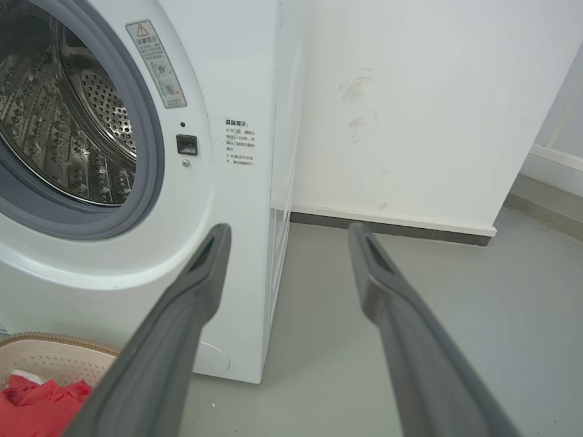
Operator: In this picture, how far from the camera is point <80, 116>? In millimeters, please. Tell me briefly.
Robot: Roughly 714 mm from the viewpoint.
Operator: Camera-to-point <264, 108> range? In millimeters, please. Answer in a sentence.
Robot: Its depth is about 282 mm.
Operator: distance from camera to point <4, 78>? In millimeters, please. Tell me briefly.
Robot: Looks like 508 mm.
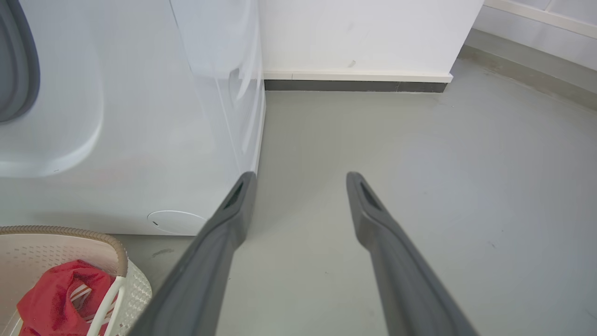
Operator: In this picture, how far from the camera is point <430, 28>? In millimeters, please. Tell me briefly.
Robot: Roughly 696 mm from the viewpoint.
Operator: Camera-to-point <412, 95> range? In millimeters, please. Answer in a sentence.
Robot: Its depth is about 855 mm.
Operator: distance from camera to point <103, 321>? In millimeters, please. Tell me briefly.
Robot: Looks like 283 mm.
